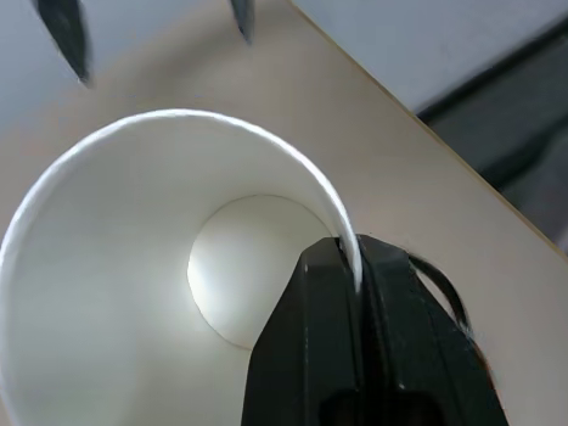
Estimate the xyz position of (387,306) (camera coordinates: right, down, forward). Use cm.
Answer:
(1.4, 1.3, 6.7)

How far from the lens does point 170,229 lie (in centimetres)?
14.0

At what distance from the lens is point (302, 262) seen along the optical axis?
7.6 cm

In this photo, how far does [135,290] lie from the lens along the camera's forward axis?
0.13 meters

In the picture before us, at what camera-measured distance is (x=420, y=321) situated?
0.07 meters

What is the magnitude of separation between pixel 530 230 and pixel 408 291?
29.2 cm

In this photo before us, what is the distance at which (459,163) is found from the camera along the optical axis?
370 mm

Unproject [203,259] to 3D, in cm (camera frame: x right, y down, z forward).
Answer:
(-2.5, 1.5, 15.3)

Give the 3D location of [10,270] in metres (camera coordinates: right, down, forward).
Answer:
(-0.049, 0.010, 0.087)

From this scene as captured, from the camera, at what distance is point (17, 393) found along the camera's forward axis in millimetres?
85

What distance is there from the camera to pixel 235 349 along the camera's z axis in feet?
0.49

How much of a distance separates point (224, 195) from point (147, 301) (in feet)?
0.12

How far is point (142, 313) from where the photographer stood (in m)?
0.13

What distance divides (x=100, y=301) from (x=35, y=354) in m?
0.03

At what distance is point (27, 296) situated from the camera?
0.296 feet

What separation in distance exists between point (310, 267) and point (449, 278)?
0.902ft

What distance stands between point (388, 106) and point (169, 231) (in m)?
0.32
